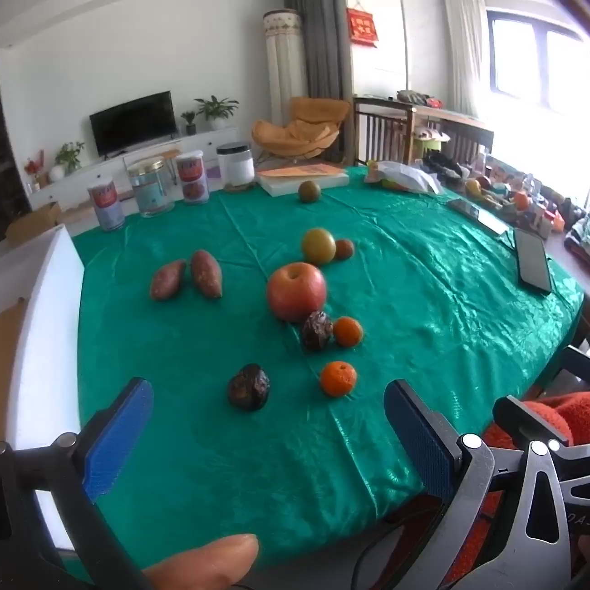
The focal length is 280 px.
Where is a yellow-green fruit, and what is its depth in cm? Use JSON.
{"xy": [319, 244], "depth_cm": 37.3}
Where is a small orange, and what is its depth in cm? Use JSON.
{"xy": [337, 380], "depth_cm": 23.4}
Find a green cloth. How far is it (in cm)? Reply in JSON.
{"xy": [304, 472], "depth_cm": 19.6}
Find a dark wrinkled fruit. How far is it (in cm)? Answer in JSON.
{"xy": [248, 390], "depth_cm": 23.2}
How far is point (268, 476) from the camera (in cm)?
19.6
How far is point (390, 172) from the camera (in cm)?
59.5
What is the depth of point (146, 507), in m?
0.173
